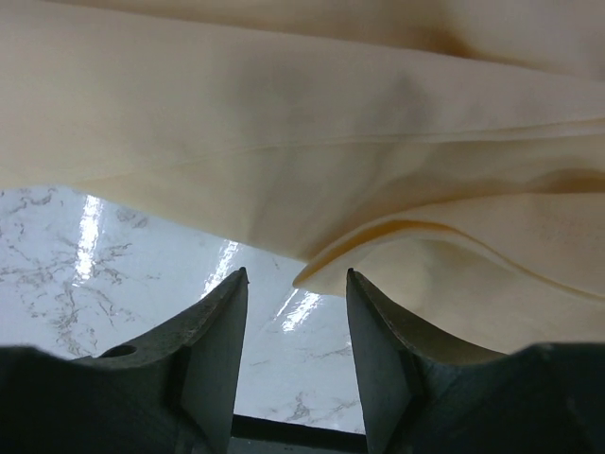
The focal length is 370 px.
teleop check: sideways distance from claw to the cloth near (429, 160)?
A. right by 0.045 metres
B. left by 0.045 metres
A. right by 0.045 metres
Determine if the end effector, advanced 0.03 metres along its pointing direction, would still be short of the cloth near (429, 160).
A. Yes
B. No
B. No
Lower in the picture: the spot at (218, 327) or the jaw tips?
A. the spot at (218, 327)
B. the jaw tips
A. the spot at (218, 327)
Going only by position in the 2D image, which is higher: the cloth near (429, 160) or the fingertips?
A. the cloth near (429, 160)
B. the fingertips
A. the cloth near (429, 160)
